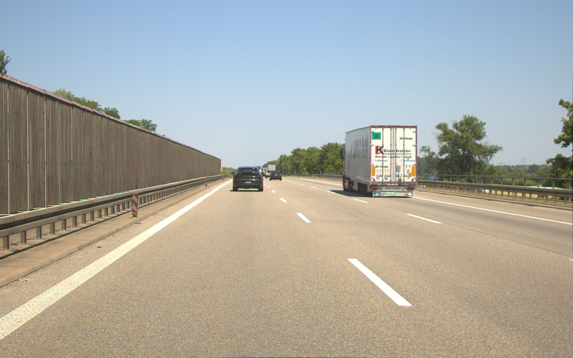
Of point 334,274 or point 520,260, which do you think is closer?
point 334,274

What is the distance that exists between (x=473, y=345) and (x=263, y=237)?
13.6 metres

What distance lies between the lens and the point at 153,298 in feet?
39.0

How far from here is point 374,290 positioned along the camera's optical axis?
42.0 feet

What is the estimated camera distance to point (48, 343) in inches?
345

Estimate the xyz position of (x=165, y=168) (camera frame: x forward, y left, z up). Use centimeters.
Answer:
(5749, 670, 39)

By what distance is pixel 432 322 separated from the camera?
10247 mm

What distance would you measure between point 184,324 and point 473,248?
10.8 m

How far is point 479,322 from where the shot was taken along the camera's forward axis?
1022 centimetres

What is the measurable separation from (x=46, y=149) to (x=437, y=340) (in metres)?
17.6

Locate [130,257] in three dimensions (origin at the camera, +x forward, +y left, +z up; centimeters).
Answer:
(1711, 257, -136)

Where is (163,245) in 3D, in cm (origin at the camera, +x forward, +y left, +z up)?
(1972, 233, -134)

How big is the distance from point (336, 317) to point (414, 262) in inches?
249

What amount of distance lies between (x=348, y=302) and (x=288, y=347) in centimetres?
296

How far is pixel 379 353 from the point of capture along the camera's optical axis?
8.55m

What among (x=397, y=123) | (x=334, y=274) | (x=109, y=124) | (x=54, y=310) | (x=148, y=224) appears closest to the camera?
(x=54, y=310)

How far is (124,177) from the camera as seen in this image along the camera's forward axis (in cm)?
3967

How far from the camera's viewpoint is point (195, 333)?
939 cm

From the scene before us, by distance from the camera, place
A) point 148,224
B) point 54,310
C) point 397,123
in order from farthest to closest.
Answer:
point 397,123 → point 148,224 → point 54,310

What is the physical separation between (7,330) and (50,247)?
852cm

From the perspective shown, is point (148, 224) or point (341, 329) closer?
point (341, 329)

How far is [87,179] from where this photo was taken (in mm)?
30944

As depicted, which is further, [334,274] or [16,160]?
[16,160]
